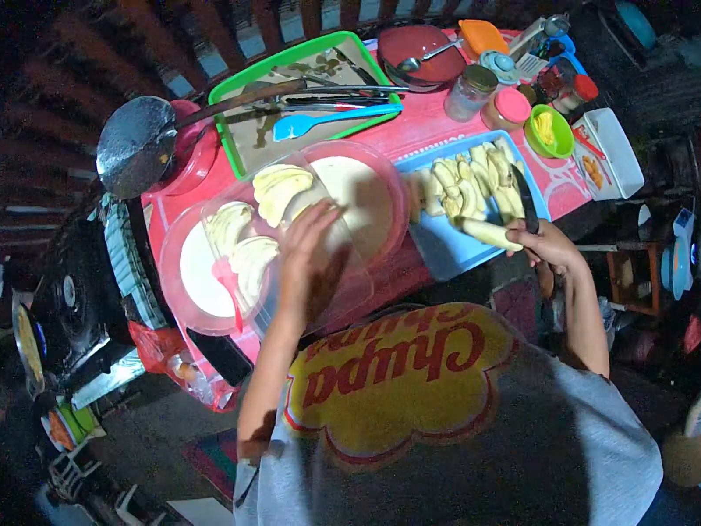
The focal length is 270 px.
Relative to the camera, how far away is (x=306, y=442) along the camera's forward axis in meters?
0.171

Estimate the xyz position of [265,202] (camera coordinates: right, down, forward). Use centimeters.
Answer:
(-13.7, -9.7, 40.7)

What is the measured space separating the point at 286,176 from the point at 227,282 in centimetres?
21.2

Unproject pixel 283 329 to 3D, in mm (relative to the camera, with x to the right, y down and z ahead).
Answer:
(-76, 73, 289)

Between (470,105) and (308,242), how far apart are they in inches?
17.09

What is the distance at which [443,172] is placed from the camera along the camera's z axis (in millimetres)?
467

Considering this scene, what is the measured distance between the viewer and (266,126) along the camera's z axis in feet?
1.656

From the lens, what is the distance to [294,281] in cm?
28.4

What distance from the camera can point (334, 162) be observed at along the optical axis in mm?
479

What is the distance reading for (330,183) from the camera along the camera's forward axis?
0.471 metres

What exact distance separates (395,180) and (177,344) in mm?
624

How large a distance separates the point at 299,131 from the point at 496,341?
1.676 ft

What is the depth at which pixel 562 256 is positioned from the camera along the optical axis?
11.18 inches

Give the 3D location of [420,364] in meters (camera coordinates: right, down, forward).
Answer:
(0.054, 0.080, 0.197)

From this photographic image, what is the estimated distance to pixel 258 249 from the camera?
407 millimetres

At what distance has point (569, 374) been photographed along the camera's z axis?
5.73 inches
